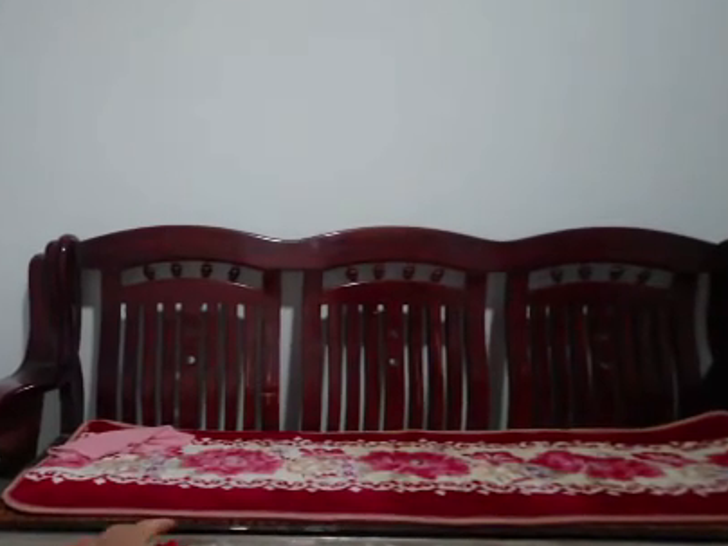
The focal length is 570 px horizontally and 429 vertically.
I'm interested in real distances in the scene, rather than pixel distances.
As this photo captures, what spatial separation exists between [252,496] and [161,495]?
150mm

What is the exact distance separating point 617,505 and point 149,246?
1149 mm

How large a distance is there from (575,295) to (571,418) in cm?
40.8

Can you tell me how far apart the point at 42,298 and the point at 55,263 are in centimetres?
12.2

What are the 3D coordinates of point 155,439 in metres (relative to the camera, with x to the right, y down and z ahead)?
(-0.460, 0.486, 1.143)

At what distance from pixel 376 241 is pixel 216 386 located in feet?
2.003

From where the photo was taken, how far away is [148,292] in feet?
4.353

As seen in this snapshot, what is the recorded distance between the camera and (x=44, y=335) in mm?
1231

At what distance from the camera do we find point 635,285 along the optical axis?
160.1 cm

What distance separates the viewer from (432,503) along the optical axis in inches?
34.71

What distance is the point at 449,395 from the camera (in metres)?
1.442

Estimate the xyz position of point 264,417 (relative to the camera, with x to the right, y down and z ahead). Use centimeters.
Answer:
(-23.5, 45.6, 129.7)

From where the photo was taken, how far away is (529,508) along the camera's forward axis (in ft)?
2.977

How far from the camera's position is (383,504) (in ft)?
2.815

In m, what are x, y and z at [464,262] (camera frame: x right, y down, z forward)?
(0.232, -0.024, 1.514)

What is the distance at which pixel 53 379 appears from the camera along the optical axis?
116.8 cm

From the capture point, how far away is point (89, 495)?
0.793 meters
